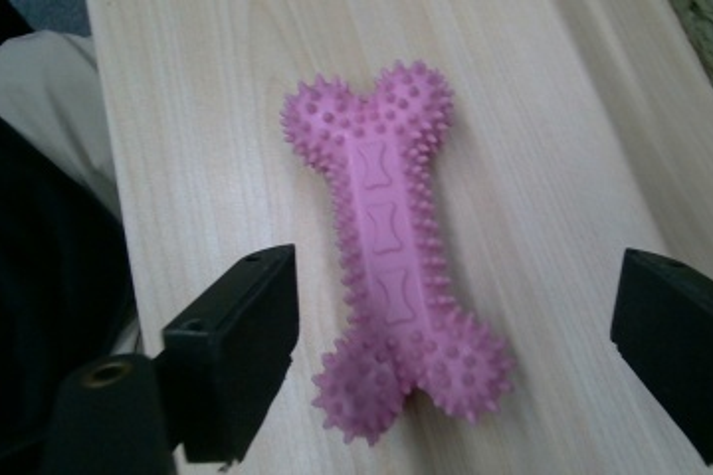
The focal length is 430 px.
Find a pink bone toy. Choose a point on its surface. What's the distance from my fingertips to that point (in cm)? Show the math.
Where the fingertips would meet: at (447, 262), depth ≈ 11.2 cm
Pink bone toy: at (365, 139), depth ≈ 13.8 cm
Forward = object depth - fingertip depth = 13.8 - 11.2 = 2.6 cm
Right of the fingertips ≈ -2.4 cm
Down from the fingertips ≈ -3.8 cm
Distance = √(forward² + right² + down²) = √(2.6² + (-2.4)² + (-3.8)²) = 5.2 cm
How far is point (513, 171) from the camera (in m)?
0.16
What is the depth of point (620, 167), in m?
0.16
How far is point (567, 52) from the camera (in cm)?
17.4
